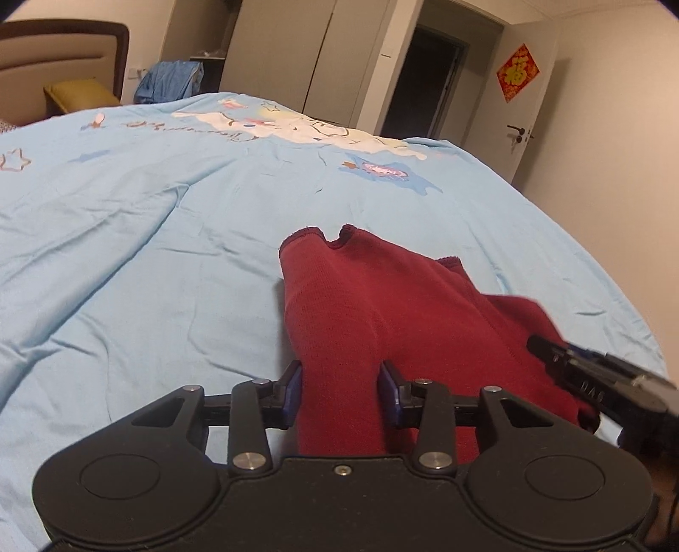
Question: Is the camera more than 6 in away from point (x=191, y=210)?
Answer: yes

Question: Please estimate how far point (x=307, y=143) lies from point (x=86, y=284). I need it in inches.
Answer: about 29.8 in

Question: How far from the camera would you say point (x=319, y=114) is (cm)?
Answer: about 248.3 cm

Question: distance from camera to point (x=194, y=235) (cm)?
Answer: about 28.8 cm

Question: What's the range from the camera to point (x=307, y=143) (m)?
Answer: about 0.811 m

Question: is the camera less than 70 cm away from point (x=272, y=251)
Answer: yes

